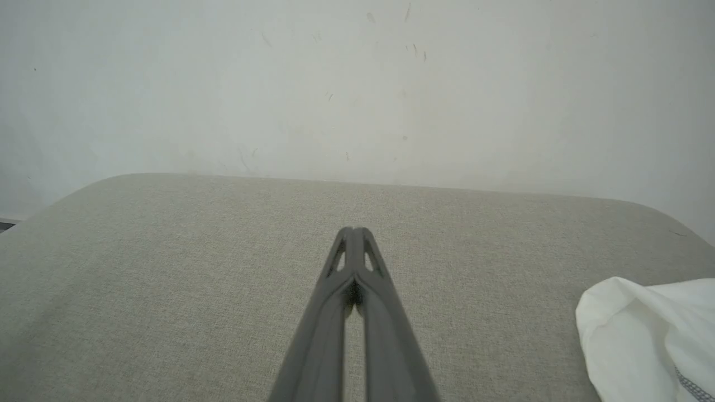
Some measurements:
Looking at point x=199, y=198 and point x=486, y=106, what sits nearer the lens is point x=199, y=198.
From the camera's viewpoint, the farther of point x=249, y=250 and point x=601, y=327 is point x=249, y=250.
From where the picture was taken, point x=554, y=85 is about 18.5 inches away.
distance from point x=554, y=85 to point x=398, y=43 is roughly 11.1 inches
